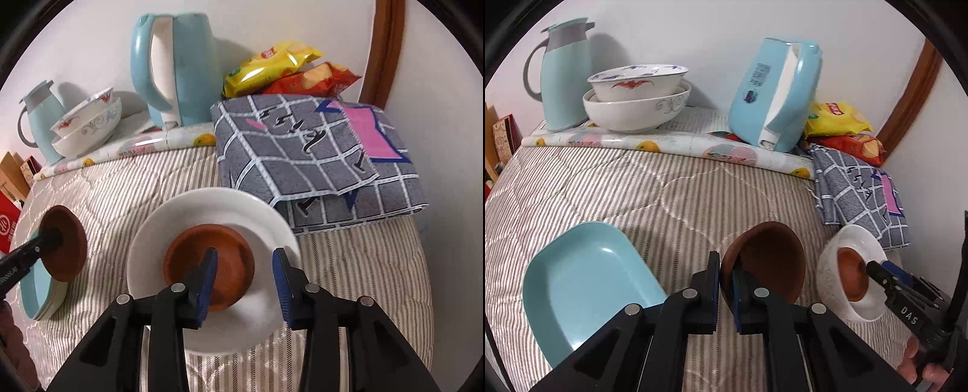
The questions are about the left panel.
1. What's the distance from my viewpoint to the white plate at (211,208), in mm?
The camera is 153 millimeters from the white plate at (211,208).
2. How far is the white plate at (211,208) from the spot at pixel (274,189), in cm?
5.4 centimeters
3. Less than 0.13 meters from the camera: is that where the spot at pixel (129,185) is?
No
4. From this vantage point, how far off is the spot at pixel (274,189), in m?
Somewhere near 0.136 meters.
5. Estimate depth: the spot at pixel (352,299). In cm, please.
The spot at pixel (352,299) sits about 14.4 centimeters away.
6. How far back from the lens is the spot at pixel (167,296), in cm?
Maybe 6.5 centimeters.
